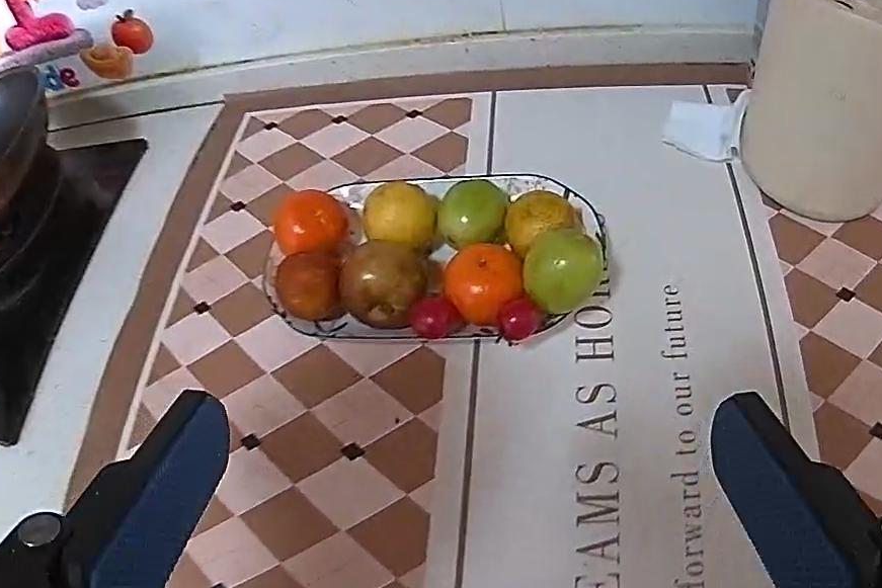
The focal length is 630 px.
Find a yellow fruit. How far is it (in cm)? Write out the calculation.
Position in the image: (542, 208)
Opposite edges: (505, 236), (567, 201)
Apparent size = √((567 - 505)² + (236 - 201)²) = 71 px
Actual size ≈ 5.3 cm
Distance = focal length × actual size / apparent size = 630 × 5.3 / 71 = 47.0 cm
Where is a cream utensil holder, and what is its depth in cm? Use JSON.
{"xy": [846, 67], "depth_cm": 38.0}
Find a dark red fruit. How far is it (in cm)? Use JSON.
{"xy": [434, 319], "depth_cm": 42.8}
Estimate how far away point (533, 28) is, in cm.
64.1
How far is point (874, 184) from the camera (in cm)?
44.8
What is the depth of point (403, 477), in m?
0.403
